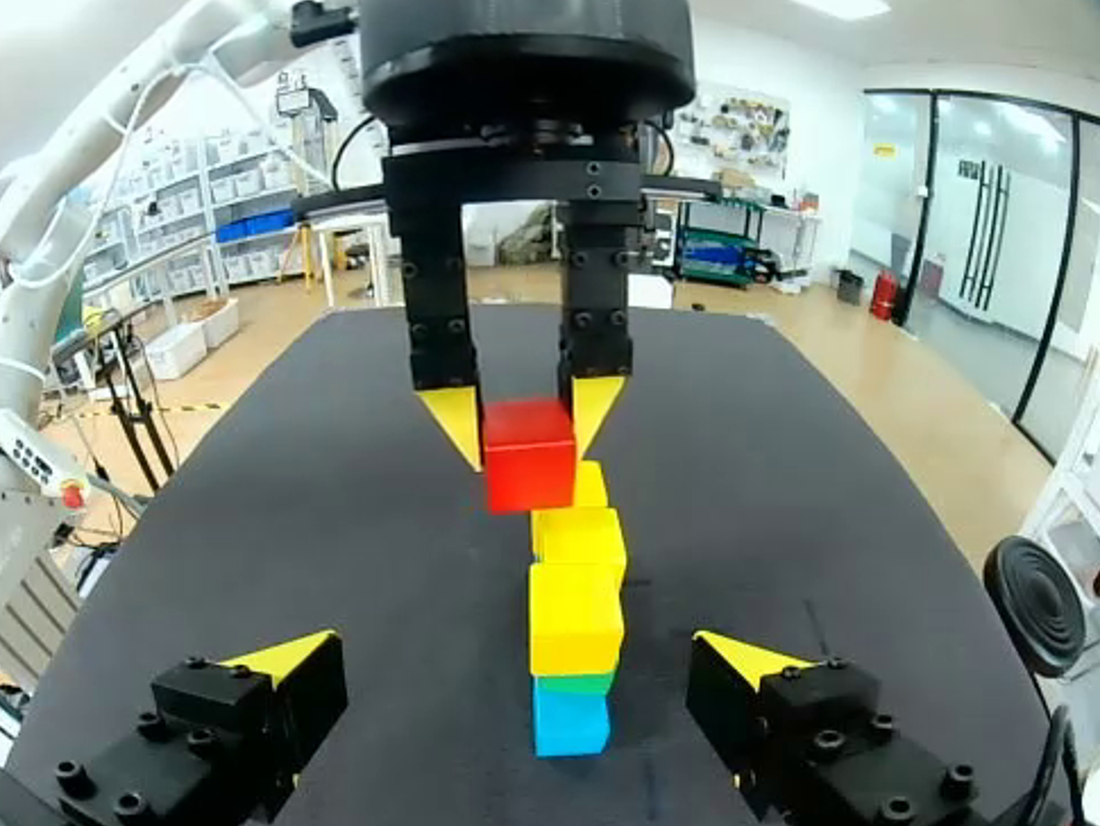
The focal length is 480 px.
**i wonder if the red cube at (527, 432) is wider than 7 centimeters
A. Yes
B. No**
B

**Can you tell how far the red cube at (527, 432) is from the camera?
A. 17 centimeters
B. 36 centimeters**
A

